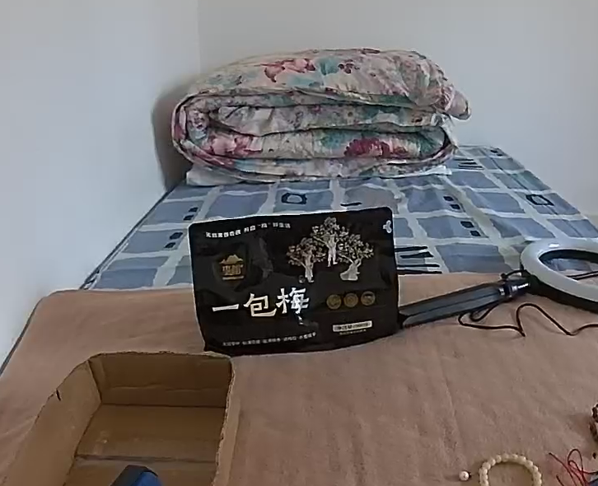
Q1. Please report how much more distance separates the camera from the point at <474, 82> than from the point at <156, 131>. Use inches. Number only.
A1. 15

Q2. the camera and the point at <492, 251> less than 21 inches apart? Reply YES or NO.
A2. NO

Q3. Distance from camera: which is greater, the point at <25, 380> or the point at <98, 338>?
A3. point at <98, 338>

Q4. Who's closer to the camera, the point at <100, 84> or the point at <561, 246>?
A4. point at <561, 246>

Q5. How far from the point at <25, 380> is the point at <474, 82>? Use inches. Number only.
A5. 63

